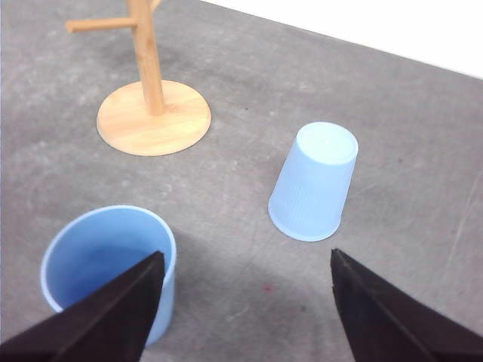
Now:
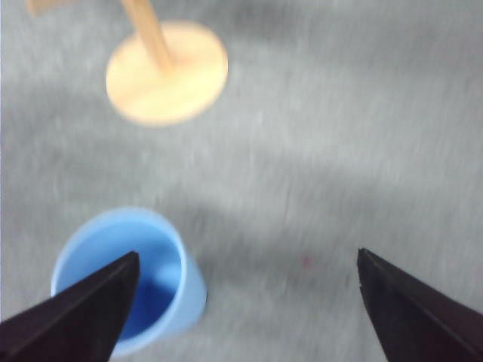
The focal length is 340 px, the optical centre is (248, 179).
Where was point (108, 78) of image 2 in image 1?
[100, 113]
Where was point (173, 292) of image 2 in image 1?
hidden
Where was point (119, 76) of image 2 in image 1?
[111, 113]
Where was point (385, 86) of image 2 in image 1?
hidden
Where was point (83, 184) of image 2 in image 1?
[59, 201]
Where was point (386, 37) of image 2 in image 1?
[340, 119]
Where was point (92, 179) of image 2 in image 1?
[69, 197]
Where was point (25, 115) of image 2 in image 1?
[9, 134]
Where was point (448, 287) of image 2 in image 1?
hidden
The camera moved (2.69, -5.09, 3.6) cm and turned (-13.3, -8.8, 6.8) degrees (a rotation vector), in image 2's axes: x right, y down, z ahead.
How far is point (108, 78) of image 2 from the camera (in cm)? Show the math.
Same point in image 1: (100, 113)
Lens distortion: small
With the camera's turn undone = (100, 113) rotated by (13.3, 8.8, -6.8) degrees = (140, 48)
Shift in x = 140 − 108 = 32 px
Pixels from centre = 140 − 248 = -108 px
Depth = (focal length × move right − pixels from centre × move ahead) / shift = (340 × 2.69 − (-108) × 3.6) / 32 = (914.6 − (-388.8)) / 32 = 1303.4 / 32 = 40.7 cm
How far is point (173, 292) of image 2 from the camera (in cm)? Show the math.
Same point in image 1: hidden, so can't triangulate
Depth ≈ 29.9 cm
